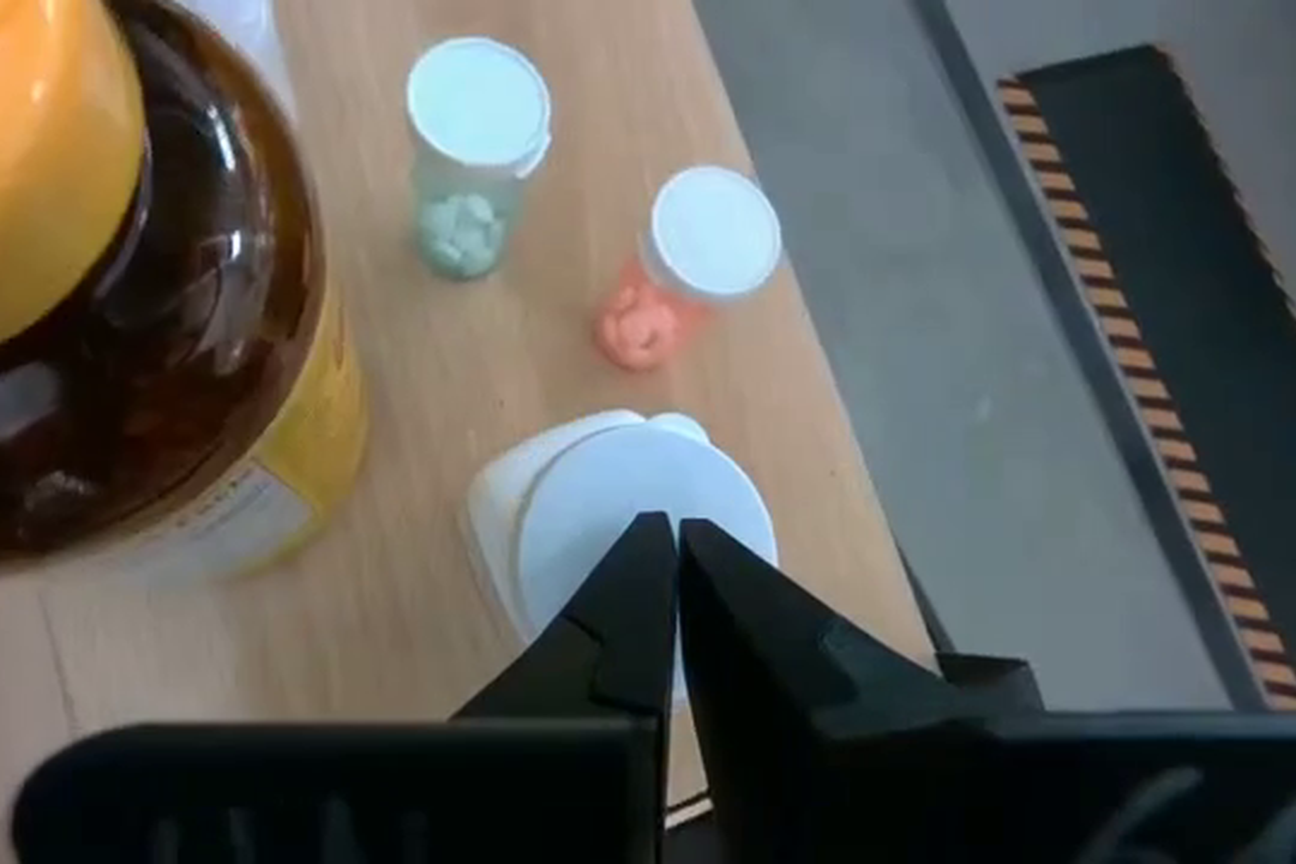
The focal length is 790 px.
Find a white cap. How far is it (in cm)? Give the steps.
Position in the image: (478, 94)
Endpoints: (409, 89), (550, 115)
Size in pixels = √((550 - 409)² + (115 - 89)²) = 143 px
Actual size ≈ 2.5 cm
Depth = focal length · actual size / size in pixels = 790 · 2.5 / 143 = 13.8 cm
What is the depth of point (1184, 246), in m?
1.506
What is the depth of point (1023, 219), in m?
1.431
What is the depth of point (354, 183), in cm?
19.6
